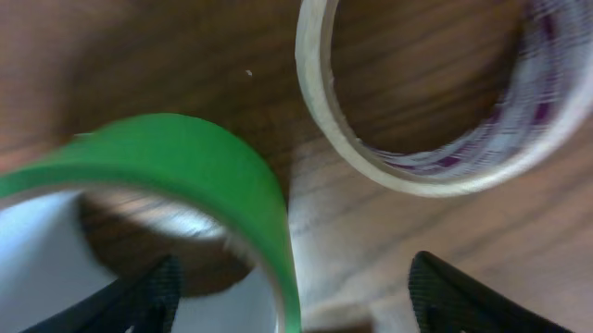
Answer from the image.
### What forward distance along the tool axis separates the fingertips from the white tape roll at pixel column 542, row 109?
24 millimeters

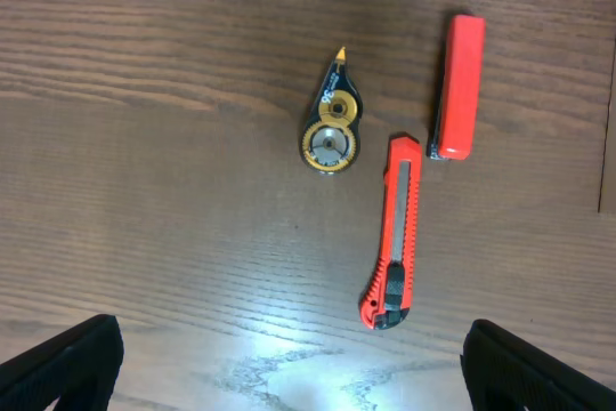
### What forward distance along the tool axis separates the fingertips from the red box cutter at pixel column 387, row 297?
152 millimeters

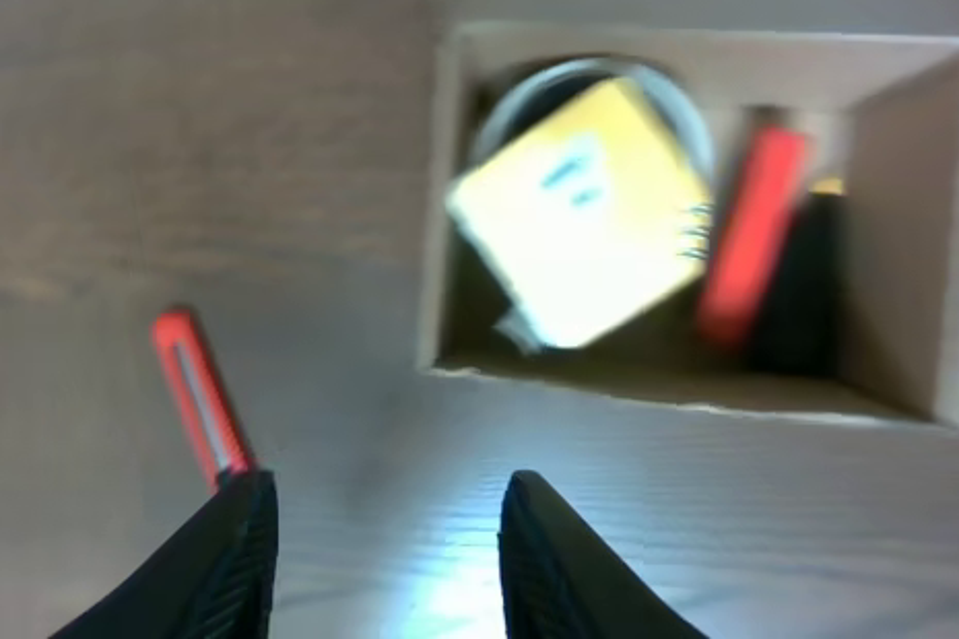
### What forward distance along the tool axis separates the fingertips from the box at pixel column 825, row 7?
184 millimeters

